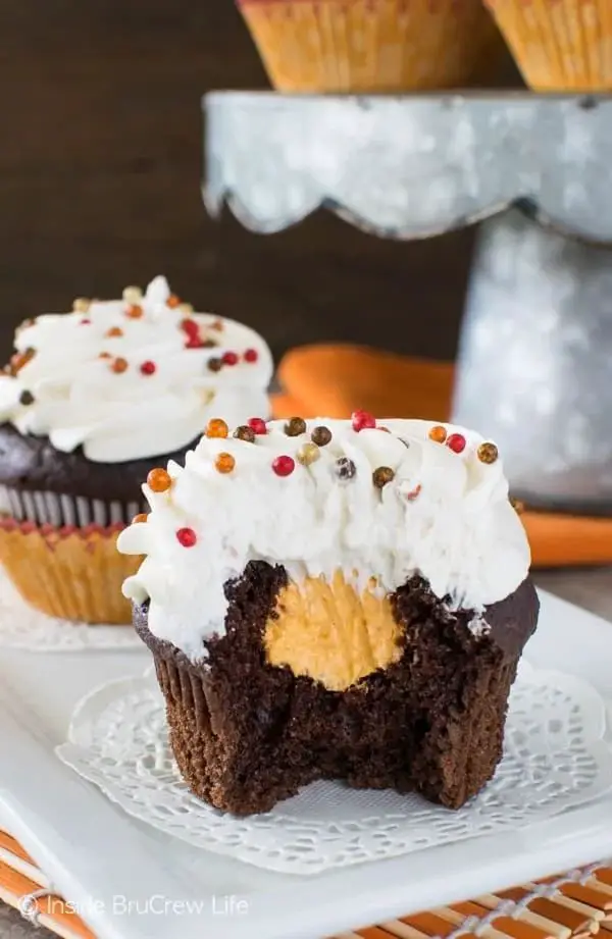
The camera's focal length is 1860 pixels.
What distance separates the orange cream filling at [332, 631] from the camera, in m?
0.328 m from the camera.
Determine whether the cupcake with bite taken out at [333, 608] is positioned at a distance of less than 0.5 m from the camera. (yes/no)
yes
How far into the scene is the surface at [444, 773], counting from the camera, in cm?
Its depth is about 32.6 cm.
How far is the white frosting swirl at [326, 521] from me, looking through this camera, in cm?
Close to 32.2 cm.
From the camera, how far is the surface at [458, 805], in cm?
Maybe 32.7 cm.
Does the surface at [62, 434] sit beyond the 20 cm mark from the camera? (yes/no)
yes
